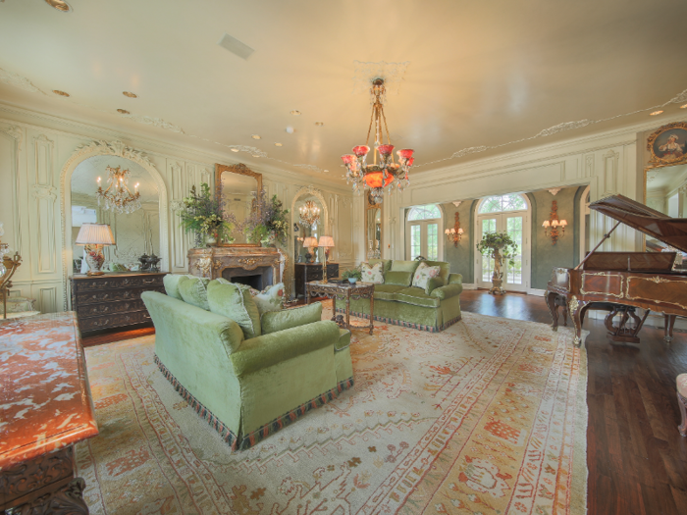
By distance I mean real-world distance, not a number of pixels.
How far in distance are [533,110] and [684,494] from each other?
12.8 feet

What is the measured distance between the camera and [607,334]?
3734 mm

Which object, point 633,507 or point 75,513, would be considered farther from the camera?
point 633,507

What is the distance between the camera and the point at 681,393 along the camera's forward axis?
175 centimetres

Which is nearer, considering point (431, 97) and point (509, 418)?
point (509, 418)

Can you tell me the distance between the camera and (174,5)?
6.70ft

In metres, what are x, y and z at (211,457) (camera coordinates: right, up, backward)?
(-0.74, -1.12, -1.59)

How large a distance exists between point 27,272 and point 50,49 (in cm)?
260

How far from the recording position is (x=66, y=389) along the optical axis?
881mm

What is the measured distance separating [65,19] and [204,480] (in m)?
3.36

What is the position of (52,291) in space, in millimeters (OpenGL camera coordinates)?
(-3760, -444, -3674)

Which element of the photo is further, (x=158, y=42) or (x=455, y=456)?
(x=158, y=42)

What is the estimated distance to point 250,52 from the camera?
8.39ft

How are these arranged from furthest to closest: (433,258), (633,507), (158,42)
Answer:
(433,258) > (158,42) > (633,507)

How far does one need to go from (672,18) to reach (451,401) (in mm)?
3393

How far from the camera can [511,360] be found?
2.92 m

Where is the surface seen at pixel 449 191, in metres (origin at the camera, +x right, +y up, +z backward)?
(2.29, 1.41, -6.12)

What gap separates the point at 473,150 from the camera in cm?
511

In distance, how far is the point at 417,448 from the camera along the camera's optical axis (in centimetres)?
165

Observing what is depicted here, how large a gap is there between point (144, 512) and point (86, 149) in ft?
14.9

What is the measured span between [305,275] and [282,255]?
33.1 inches

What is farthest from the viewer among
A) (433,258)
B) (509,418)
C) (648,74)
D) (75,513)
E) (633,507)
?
(433,258)

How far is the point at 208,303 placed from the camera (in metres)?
2.00
